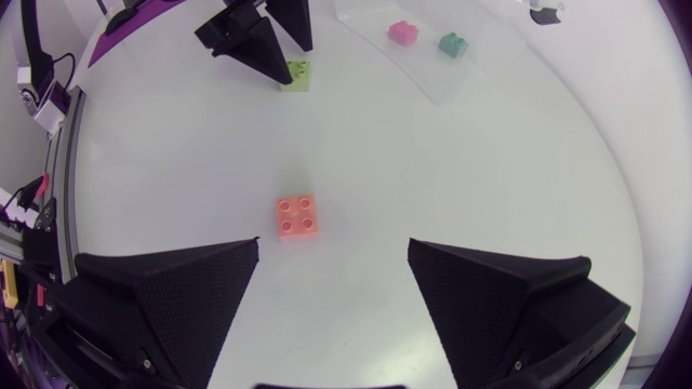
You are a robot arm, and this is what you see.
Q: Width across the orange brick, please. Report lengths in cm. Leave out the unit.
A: 3.2
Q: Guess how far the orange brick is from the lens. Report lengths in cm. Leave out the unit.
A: 18.8
